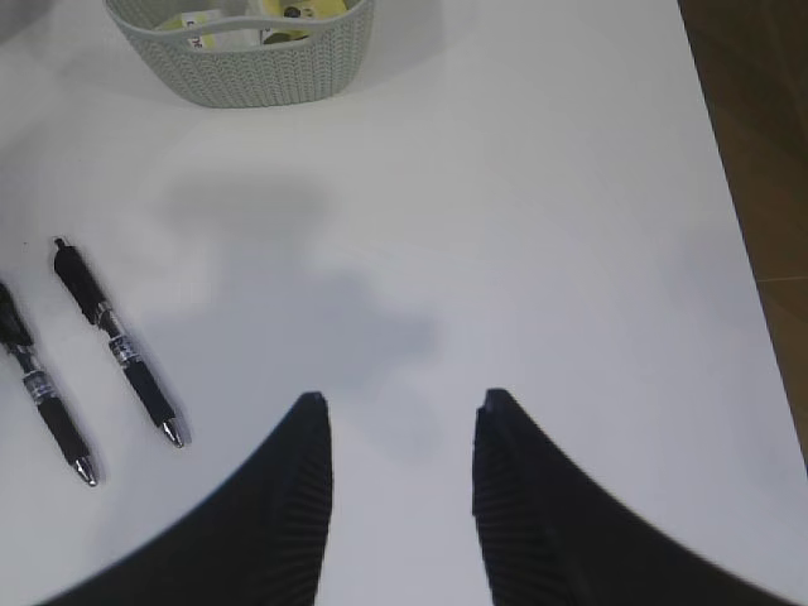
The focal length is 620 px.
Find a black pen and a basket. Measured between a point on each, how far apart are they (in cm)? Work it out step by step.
Black pen: at (71, 268), depth ~ 36.7 cm
Basket: at (312, 68), depth ~ 36.9 cm
Difference across the image ~ 18.4 cm
Depth difference = 36.9 - 36.7 = 0.2 cm
Total distance = sqrt(difference across the image**2 + depth difference**2) = sqrt(18.4**2 + 0.2**2) = 18.4 cm
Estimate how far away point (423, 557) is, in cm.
33.8
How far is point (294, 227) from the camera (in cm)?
39.1
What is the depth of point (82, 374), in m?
0.358
